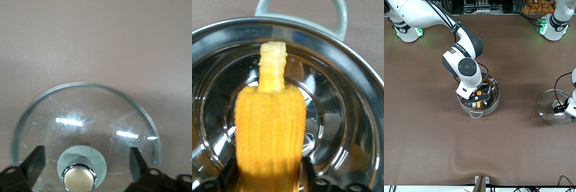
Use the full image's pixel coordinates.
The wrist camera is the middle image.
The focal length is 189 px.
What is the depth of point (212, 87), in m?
0.22
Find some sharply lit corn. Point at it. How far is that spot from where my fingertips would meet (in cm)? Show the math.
Where the fingertips would meet: at (270, 164), depth ~ 16.4 cm
Sharply lit corn: at (268, 139), depth ~ 13.8 cm
Forward = object depth - fingertip depth = 13.8 - 16.4 = -2.6 cm
Right of the fingertips ~ 0.0 cm
Down from the fingertips ~ -2.8 cm
Total distance = sqrt(forward**2 + right**2 + down**2) = sqrt((-2.6)**2 + 0.0**2 + (-2.8)**2) = 3.8 cm
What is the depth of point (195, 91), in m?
0.21
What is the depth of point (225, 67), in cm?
21.4
